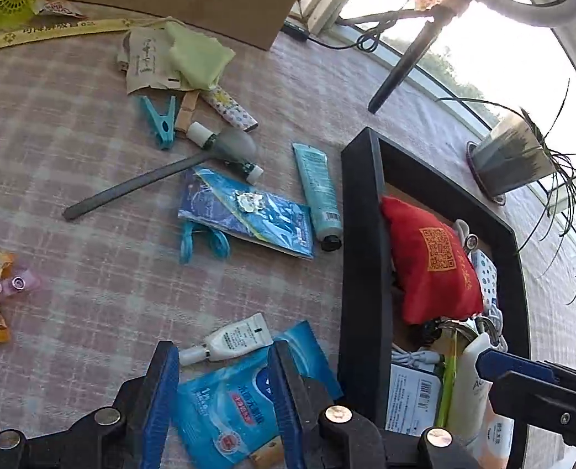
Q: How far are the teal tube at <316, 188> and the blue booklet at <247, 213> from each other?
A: around 7.7 cm
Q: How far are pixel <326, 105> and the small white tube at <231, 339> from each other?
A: around 29.0 cm
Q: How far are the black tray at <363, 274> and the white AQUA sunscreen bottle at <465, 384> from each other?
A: around 12.6 cm
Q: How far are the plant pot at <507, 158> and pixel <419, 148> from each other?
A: around 17.6 cm
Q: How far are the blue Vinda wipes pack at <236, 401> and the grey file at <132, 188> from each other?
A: around 16.2 cm
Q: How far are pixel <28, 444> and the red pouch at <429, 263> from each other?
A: around 26.2 cm
